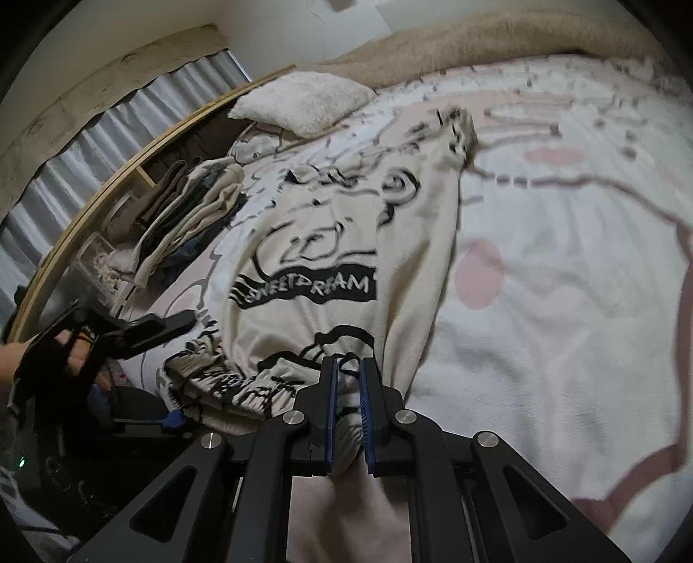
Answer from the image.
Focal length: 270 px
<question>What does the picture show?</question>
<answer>A black gripper is in front of a cream printed garment laid out on a bed.</answer>
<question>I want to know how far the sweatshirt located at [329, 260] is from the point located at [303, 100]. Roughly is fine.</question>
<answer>74 centimeters</answer>
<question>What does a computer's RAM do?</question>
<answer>Temporarily holds data in use</answer>
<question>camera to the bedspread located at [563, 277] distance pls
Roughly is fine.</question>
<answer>10 centimeters</answer>
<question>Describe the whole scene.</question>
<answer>A cream garment with black print lies on a bed covered in a white sheet with pink and brown designs. Black gripper jaws reach in from the bottom, and another black gripper with a hand on it is at the left. Behind are a fluffy white cushion, a stack of folded clothes and a grey curtain.</answer>
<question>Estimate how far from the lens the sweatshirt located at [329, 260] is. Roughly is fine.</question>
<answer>17 centimeters</answer>
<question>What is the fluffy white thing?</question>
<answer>A cushion</answer>
